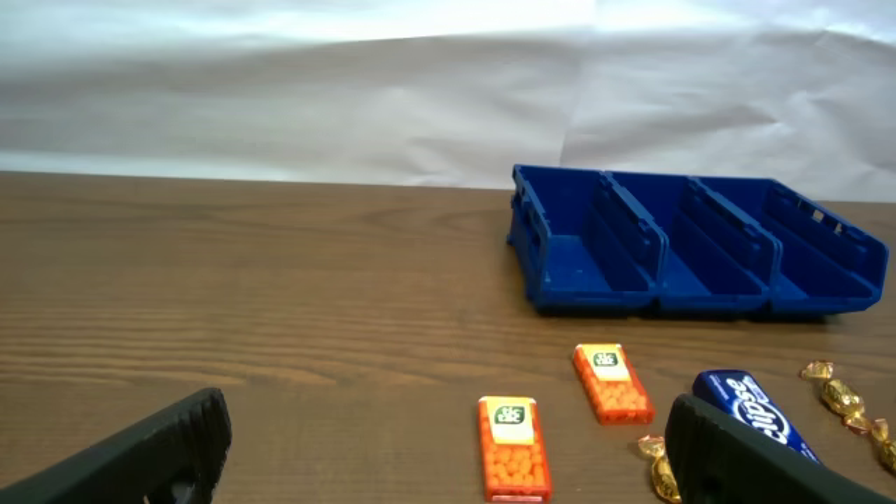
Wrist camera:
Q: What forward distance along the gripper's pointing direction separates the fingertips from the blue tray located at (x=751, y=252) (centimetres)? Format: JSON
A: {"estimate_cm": 29.9}
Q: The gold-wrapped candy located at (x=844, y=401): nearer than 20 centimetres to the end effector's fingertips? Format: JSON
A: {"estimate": false}
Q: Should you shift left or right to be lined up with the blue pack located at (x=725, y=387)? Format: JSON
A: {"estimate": "right"}
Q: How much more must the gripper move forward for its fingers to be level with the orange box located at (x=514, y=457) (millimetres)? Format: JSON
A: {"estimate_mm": 115}
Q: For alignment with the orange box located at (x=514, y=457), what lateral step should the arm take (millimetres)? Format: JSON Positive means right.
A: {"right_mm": 37}
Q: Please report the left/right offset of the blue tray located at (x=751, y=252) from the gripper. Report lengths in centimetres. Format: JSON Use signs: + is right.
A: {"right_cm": 25.5}
